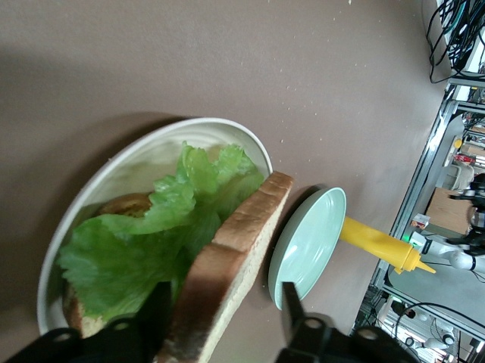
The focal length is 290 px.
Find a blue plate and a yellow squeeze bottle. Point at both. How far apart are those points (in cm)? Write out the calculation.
Blue plate: pixel (304, 249), depth ≈ 48.2 cm
Yellow squeeze bottle: pixel (395, 251), depth ≈ 50.6 cm
Difference across the image ≈ 16.3 cm
Depth difference = 50.6 - 48.2 = 2.4 cm
Distance = √(difference across the image² + depth difference²) = √(16.3² + 2.4²) = 16.5 cm
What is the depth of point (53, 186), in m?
0.154
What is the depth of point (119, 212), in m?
0.168
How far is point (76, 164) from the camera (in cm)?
15.9
